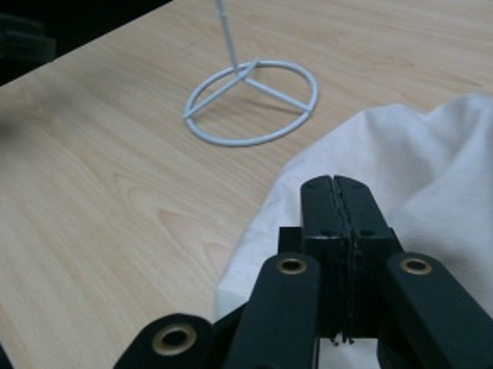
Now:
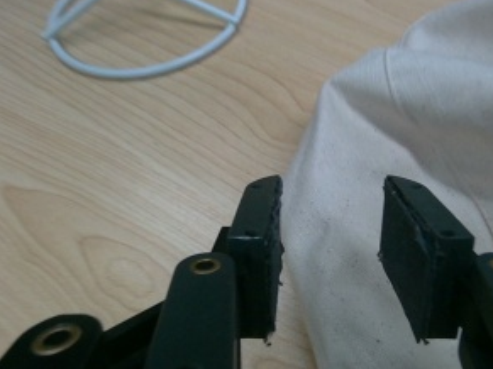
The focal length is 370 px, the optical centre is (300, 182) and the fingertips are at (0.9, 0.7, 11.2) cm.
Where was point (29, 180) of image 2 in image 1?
[173, 207]
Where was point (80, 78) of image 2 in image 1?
[205, 144]
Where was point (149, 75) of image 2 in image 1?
[250, 144]
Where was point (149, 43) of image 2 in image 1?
[250, 122]
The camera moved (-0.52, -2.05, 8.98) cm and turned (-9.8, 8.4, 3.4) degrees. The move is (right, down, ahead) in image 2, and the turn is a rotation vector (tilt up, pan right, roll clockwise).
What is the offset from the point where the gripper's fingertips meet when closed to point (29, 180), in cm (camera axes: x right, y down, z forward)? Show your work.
Match in image 1: (173, 207)
Lens distortion: small
With the camera's turn undone = (173, 207) rotated by (9.8, -8.4, -3.4) degrees = (108, 153)
Parallax in x = 108 - 29 = 79 px
Pixels from centre = 108 - 300 = -192 px
Depth = (focal length * move right - pixels from centre * move ahead) / parallax = (370 * (-0.52) - (-192) * 8.98) / 79 = (-192.4 - (-1724.16)) / 79 = 1531.76 / 79 = 19.4 cm
Right of the camera ≈ -14.4 cm
Down from the camera ≈ -0.1 cm
From the fingertips = (right, down, depth) - fingertips = (-14.4, -0.1, 19.4) - (0.9, 0.7, 11.2) = (-15.3, -0.8, 8.2) cm
Between the fingers? no
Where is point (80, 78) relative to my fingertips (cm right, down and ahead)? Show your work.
Match in image 1: (205, 144)
Lens distortion: small
With the camera's turn undone = (205, 144) rotated by (9.8, -8.4, -3.4) degrees = (136, 82)
Parallax in x = 136 - 80 = 56 px
Pixels from centre = 136 - 300 = -164 px
Depth = (focal length * move right - pixels from centre * move ahead) / parallax = (370 * (-0.52) - (-164) * 8.98) / 56 = (-192.4 - (-1472.72)) / 56 = 1280.32 / 56 = 22.9 cm
Right of the camera ≈ -13.8 cm
Down from the camera ≈ -6.5 cm
From the fingertips = (right, down, depth) - fingertips = (-13.8, -6.5, 22.9) - (0.9, 0.7, 11.2) = (-14.7, -7.2, 11.7) cm
Between the fingers? no
